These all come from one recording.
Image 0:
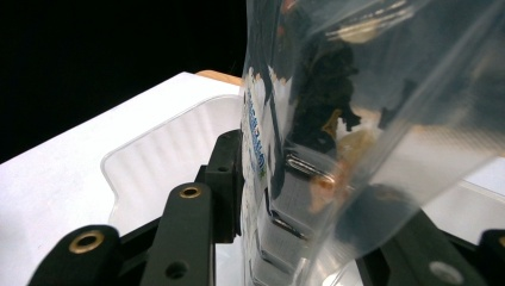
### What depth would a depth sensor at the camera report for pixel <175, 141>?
Pixel <175, 141> sits about 23.0 cm away.

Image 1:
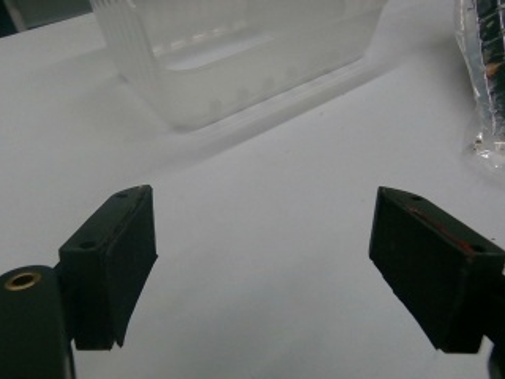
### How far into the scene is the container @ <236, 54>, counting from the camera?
Roughly 22.9 cm.

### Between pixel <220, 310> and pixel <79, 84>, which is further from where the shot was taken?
I'd go with pixel <79, 84>.

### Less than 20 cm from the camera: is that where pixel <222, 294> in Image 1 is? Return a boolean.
True

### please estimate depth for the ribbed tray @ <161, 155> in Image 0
Looks like 22.4 cm.

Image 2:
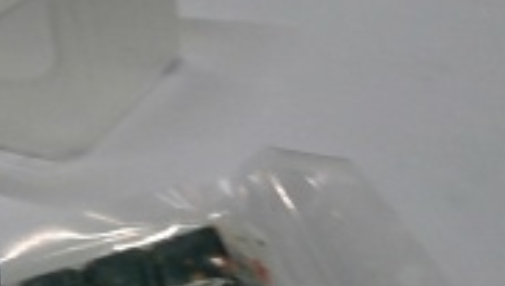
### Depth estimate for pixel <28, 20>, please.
Its depth is about 33.7 cm.

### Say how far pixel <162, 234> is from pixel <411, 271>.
About 10.1 cm.

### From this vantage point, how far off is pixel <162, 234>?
Approximately 25.3 cm.

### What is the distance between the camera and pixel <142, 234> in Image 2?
I'd estimate 25.5 cm.

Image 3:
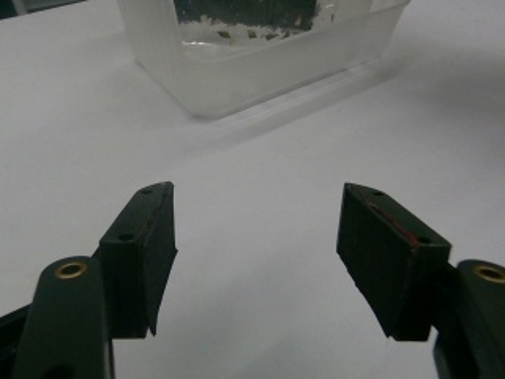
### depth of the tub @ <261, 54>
Roughly 23.5 cm from the viewpoint.

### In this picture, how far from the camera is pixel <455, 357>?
Roughly 6.7 cm.

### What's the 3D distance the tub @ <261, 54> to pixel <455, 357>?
About 21.1 cm, straight-line.

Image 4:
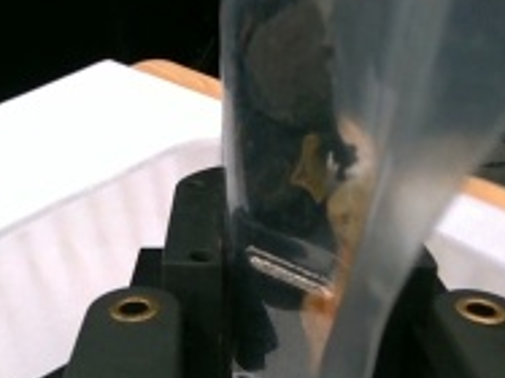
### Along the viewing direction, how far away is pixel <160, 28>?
Estimated at 147.5 cm.

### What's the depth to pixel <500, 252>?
Depth: 31.7 cm.

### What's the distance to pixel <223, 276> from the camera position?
Roughly 8.1 cm.

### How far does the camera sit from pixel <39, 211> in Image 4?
Roughly 21.3 cm from the viewpoint.

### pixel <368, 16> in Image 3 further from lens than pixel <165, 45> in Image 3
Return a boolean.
True

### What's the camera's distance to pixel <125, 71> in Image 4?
About 53.0 cm.

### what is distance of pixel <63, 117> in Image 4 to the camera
I'd estimate 46.4 cm.

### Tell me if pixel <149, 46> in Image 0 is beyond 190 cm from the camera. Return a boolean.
False

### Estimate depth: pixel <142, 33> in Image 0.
112.4 cm from the camera.

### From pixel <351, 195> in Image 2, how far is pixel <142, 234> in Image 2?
Around 9.1 cm.

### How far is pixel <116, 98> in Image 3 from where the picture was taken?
It's 26.6 cm away.

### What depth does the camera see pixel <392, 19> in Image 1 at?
39.9 cm.

